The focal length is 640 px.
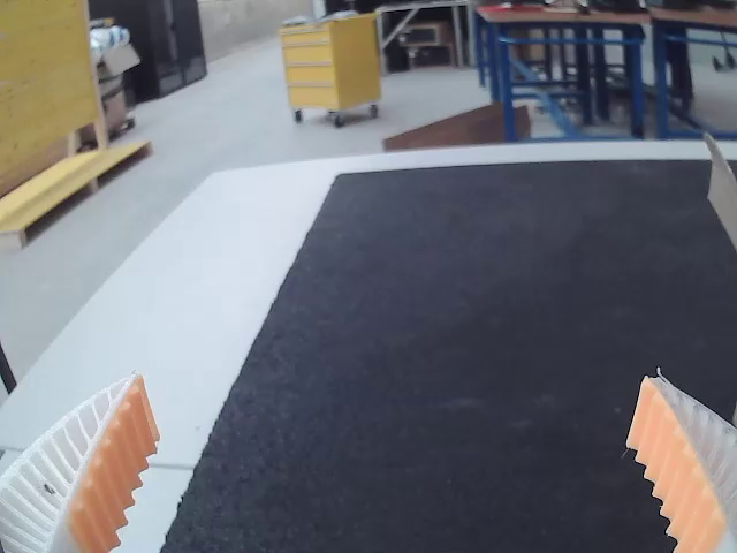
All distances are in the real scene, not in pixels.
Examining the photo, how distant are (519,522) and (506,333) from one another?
8.12 inches

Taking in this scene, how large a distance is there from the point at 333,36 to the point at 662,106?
284.6 cm

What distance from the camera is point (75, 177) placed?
173.24 inches

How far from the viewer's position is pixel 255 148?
471.3 cm

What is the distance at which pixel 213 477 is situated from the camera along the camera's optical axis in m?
0.389

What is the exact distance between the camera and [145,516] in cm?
37.3

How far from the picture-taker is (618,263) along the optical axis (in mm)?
608

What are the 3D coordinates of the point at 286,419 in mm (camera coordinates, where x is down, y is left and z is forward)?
(94, 79, 441)

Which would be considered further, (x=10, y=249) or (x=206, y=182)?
(x=10, y=249)

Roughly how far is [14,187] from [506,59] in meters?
4.298

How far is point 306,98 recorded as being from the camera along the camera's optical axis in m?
5.269

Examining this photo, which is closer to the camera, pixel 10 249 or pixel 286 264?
pixel 286 264

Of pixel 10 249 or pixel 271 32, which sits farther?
pixel 271 32

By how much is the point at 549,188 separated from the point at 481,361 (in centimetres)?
41.4

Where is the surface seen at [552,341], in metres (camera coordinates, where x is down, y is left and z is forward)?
(0.043, -0.124, 0.497)

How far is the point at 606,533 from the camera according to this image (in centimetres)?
31.5

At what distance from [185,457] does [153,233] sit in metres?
0.530

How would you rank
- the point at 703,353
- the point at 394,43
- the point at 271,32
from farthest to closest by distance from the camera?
the point at 271,32, the point at 394,43, the point at 703,353

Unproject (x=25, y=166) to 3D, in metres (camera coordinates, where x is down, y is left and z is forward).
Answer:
(-1.103, 3.374, 4.723)

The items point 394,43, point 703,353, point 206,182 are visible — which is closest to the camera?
point 703,353

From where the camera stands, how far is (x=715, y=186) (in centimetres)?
39.9

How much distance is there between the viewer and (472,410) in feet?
1.414

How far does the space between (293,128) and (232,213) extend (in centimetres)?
448.4
